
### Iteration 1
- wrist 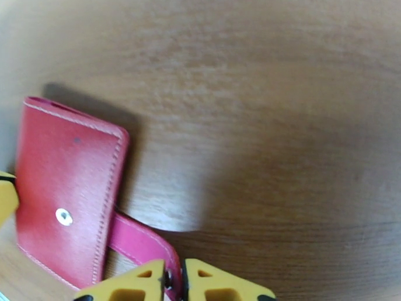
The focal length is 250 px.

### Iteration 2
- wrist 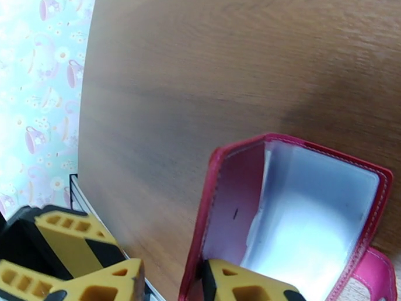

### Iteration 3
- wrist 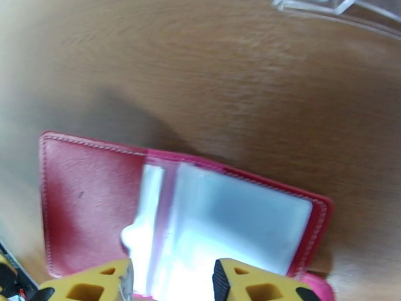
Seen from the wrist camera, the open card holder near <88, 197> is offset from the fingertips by 5.3 centimetres to the left.
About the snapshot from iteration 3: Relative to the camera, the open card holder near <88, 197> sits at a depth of 12.3 centimetres.

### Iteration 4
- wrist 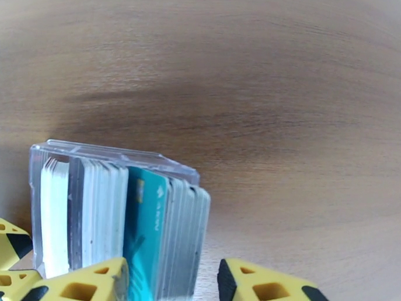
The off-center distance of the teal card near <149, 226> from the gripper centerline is 1.6 centimetres to the left.

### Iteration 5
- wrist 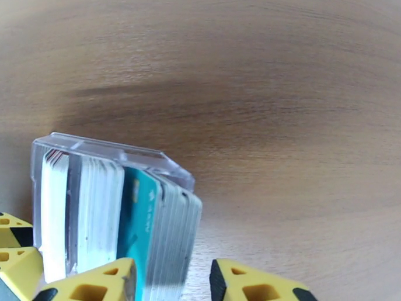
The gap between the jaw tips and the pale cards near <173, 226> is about 1.6 centimetres.
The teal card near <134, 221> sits 3.0 centimetres from the gripper's fingertips.
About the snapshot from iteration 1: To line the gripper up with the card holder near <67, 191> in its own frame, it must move 0.8 centimetres up.
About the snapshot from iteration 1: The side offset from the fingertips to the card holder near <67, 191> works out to 6.2 centimetres to the left.
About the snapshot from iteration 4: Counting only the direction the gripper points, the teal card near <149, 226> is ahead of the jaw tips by 1.2 centimetres.
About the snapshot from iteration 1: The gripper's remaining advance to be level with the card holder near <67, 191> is 3.2 centimetres.
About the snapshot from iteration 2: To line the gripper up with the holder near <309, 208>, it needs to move 7.2 centimetres to the right.
